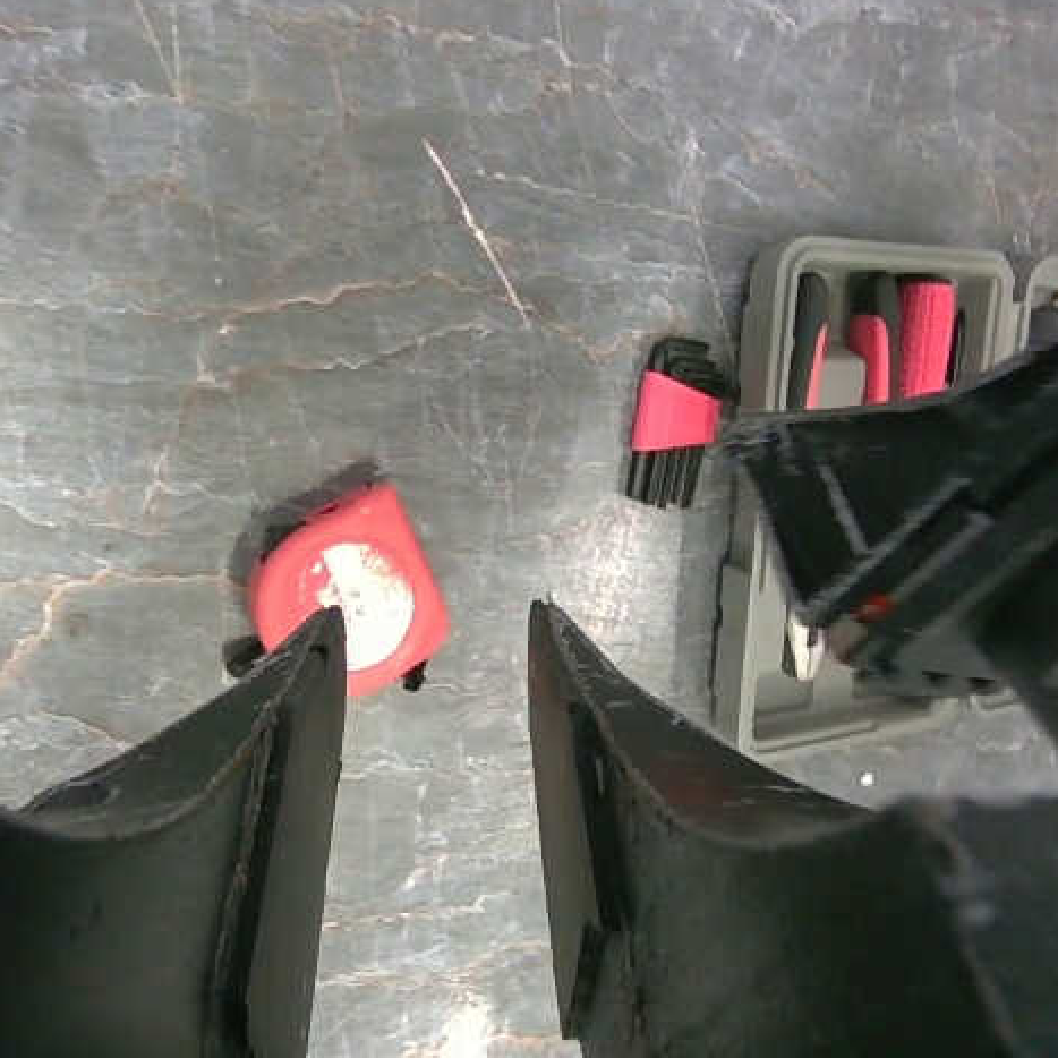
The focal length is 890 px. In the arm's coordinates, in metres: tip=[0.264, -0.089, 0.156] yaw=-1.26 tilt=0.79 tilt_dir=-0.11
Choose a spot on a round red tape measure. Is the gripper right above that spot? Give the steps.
Round red tape measure: at (370, 587)
Spot straight below the gripper: (264, 510)
Error right in the image ≈ 0.027 m
Error up in the image ≈ -0.023 m
Image right, in the arm's axes = (cos(yaw), sin(yaw)) = (cos(-1.26), sin(-1.26)) = (0.306, -0.952)
Image up, in the arm's axes = (-sin(yaw), cos(yaw)) = (0.952, 0.306)
Move = error right * image right + error up * image up = 0.027 * (0.306, -0.952) + (-0.023) * (0.952, 0.306) = (-0.014, -0.033) m
Target = tip + move = (0.264, -0.089) + (-0.014, -0.033) = (0.250, -0.122) m
Length of the move = sqrt((-0.014)^2 + (-0.033)^2) = 0.036 m
Lined up (within 0.02 m)? 0.036 >= 0.02, so no
